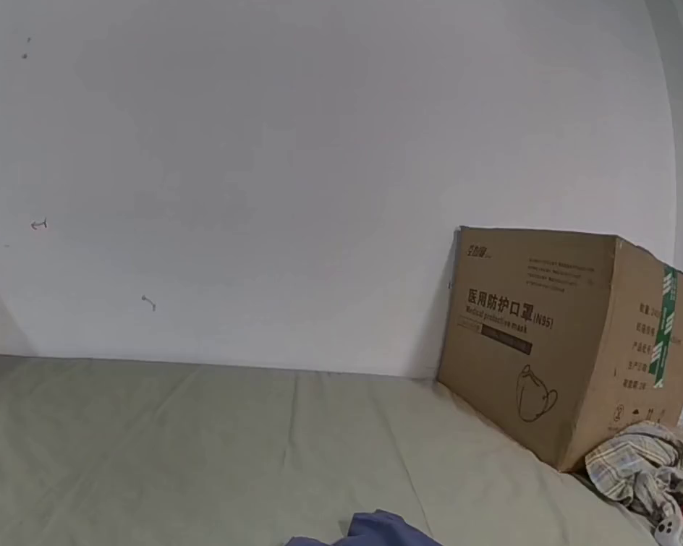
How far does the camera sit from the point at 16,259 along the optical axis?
0.91m

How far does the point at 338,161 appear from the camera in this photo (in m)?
1.19

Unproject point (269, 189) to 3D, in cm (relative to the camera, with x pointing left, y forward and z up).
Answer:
(18.8, 113.6, 23.4)

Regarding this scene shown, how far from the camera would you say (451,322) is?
131.0 cm

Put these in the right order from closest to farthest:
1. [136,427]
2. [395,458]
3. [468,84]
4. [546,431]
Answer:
[136,427] → [395,458] → [546,431] → [468,84]

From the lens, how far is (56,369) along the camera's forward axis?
0.84 metres

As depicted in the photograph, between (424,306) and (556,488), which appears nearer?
(556,488)

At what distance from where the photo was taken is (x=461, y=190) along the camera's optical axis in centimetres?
131.8

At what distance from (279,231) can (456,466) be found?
2.473 feet

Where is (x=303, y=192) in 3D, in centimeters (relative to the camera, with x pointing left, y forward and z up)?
(9.8, 116.6, 22.7)

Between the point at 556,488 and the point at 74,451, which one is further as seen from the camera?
the point at 556,488

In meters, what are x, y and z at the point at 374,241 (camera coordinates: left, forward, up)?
(-0.099, 1.241, 0.093)

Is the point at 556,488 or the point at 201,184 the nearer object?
the point at 556,488

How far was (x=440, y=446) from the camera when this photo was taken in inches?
30.90

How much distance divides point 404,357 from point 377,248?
35.2cm

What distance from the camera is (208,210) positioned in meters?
1.09

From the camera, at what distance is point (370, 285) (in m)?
1.25

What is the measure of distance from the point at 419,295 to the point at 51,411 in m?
1.07

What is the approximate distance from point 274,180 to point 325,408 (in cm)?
63.2

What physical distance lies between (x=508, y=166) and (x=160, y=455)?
4.459 feet

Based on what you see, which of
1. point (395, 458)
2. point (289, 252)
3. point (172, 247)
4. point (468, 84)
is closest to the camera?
point (395, 458)

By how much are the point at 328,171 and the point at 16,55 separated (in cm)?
99.5

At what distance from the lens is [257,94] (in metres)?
1.11
